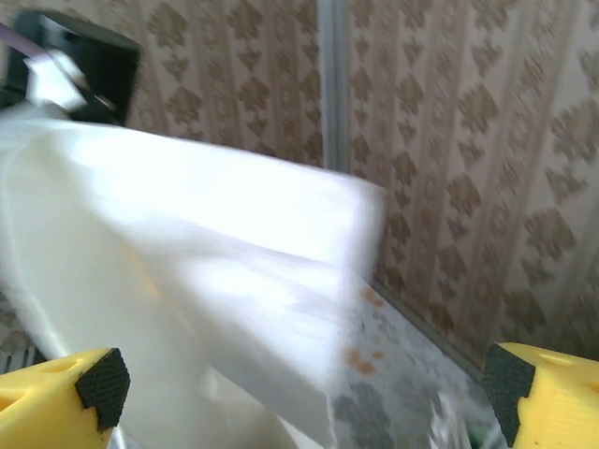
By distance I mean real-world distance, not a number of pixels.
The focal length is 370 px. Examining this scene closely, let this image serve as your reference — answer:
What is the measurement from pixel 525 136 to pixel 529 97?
4.8 cm

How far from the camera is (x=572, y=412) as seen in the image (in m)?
0.07

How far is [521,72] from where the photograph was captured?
1.483ft

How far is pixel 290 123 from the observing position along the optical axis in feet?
2.66

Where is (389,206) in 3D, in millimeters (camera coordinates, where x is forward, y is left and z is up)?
(775, -185, 38)

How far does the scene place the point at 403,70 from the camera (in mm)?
629

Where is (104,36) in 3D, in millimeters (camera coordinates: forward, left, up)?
(229, 126, 119)

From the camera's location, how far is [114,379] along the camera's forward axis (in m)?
0.09

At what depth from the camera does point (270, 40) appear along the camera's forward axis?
2.345ft

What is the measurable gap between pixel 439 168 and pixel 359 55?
0.932ft

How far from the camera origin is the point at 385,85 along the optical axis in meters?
0.68

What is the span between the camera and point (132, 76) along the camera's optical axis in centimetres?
24.1

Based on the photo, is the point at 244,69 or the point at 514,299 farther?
the point at 244,69

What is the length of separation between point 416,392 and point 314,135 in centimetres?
56.9

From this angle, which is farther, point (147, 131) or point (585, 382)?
point (147, 131)

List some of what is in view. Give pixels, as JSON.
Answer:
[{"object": "blurred paper", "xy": [207, 281]}]

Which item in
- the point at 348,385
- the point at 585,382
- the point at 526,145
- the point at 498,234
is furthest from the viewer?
the point at 348,385
